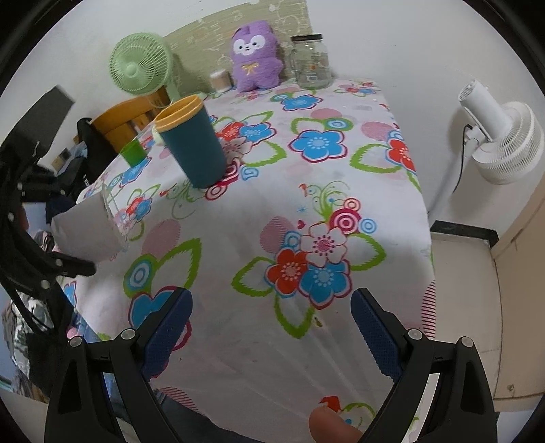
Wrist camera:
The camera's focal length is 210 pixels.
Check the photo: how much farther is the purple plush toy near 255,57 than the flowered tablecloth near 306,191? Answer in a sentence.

Along the viewing axis, the purple plush toy near 255,57 lies beyond the flowered tablecloth near 306,191 by 18.4cm.

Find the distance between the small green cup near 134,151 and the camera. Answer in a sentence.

The distance between the lens and the small green cup near 134,151 is 36.0cm.

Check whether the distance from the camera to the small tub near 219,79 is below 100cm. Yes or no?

yes

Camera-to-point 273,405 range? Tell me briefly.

The range from the camera to point 273,405 is 11.0cm.

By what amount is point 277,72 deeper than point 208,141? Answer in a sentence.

From the camera, point 277,72 is more distant than point 208,141 by 21.9cm.

